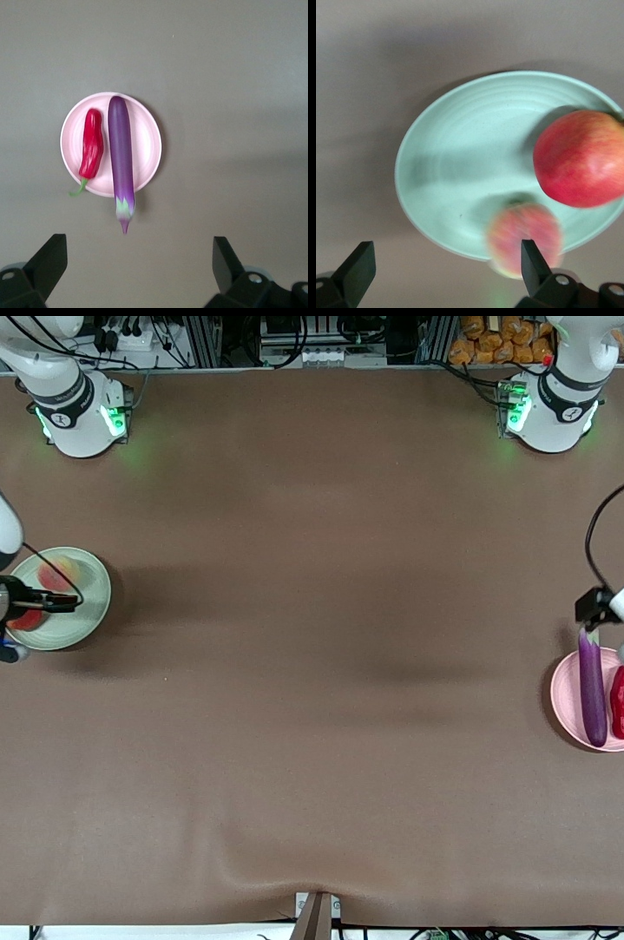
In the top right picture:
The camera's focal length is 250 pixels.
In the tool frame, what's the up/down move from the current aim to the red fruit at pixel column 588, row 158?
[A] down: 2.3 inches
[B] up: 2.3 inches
[B] up: 2.3 inches
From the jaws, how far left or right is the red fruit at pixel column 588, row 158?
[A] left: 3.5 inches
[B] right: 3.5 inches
[B] right: 3.5 inches
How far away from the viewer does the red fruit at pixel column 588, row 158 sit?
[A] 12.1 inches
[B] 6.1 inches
[B] 6.1 inches
